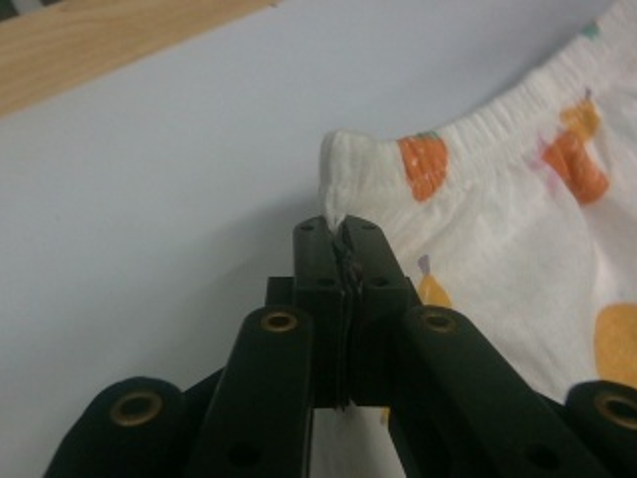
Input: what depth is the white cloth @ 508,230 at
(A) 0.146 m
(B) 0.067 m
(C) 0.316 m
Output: A
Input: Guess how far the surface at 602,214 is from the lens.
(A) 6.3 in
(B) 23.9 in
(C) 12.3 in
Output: A
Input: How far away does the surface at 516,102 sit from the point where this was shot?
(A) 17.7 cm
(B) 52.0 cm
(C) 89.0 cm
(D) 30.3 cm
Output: A
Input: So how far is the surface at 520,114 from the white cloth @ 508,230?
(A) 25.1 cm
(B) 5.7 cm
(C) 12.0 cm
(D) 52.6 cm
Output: B
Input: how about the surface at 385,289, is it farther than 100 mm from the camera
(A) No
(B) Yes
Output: A
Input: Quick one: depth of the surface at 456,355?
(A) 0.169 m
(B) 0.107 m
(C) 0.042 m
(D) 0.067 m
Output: D
